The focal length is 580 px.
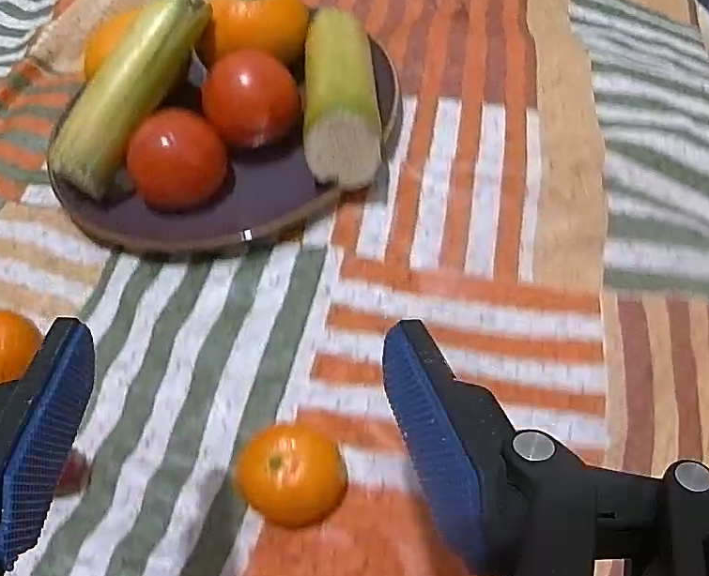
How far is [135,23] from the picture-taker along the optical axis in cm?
24.6

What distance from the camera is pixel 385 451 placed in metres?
0.199

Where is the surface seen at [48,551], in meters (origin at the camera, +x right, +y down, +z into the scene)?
(-0.101, 0.098, 0.170)

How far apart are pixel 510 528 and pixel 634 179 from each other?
0.231 metres

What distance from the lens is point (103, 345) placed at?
8.85 inches

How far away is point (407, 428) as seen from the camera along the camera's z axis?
10.9cm

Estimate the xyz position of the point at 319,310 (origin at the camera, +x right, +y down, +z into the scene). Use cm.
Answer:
(-1.4, 0.9, 23.1)

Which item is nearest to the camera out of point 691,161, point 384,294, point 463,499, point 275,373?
point 463,499

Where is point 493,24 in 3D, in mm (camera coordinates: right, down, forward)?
(99, -169, 352)

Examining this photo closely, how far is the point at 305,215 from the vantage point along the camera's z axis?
24.3 centimetres

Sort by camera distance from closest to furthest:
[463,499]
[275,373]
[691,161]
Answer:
1. [463,499]
2. [275,373]
3. [691,161]

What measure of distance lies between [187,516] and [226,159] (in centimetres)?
15.9

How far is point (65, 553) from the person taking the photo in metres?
0.171

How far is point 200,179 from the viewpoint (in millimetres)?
249

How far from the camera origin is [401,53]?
317mm

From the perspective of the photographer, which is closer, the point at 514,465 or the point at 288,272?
the point at 514,465

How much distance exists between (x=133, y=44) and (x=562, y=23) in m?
0.293

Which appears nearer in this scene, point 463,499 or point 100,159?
point 463,499

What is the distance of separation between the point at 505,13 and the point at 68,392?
37.4 cm

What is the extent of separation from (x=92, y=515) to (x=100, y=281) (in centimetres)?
11.0

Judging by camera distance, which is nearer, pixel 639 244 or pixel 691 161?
pixel 639 244

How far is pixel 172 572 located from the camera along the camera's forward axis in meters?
0.170

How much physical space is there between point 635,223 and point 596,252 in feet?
0.083
